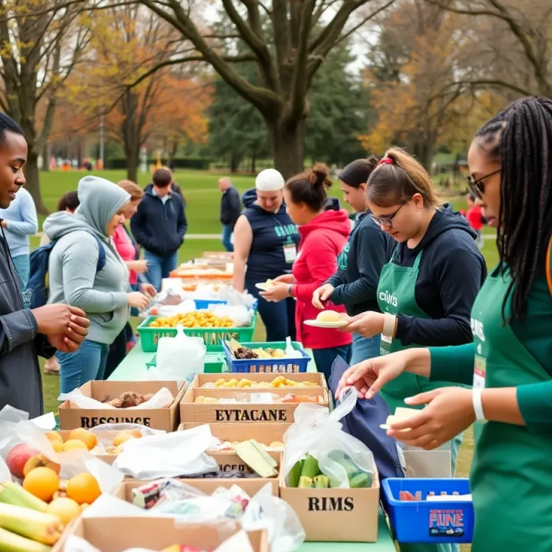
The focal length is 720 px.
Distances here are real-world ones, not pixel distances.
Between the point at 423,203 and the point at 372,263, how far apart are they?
1023mm

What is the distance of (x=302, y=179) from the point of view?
16.4 feet

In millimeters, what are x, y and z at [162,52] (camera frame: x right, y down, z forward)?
(-2334, -4585, 14838)

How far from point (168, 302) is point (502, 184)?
433 cm

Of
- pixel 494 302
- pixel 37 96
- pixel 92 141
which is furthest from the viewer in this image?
pixel 92 141

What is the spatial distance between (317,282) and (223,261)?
387 centimetres

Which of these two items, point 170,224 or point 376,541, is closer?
point 376,541

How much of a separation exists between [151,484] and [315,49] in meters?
13.9

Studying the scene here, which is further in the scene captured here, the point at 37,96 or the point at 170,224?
the point at 37,96

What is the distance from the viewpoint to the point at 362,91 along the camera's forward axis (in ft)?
158

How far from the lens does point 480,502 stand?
1810 mm

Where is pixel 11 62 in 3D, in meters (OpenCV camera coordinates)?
(-6.46, -5.21, 17.66)

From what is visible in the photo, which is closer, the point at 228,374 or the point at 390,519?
the point at 390,519

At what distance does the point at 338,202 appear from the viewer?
5.33m

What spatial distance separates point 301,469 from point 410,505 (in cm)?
33

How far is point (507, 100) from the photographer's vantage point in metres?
23.1

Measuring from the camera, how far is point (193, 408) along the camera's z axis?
280cm

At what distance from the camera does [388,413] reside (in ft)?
8.01

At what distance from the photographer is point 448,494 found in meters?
2.18

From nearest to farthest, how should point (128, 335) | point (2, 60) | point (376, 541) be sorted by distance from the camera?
point (376, 541) → point (128, 335) → point (2, 60)

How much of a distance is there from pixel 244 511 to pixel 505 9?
15.4m

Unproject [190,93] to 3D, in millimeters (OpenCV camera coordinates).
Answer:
(-4341, -9290, 36803)

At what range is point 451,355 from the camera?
2.18 m
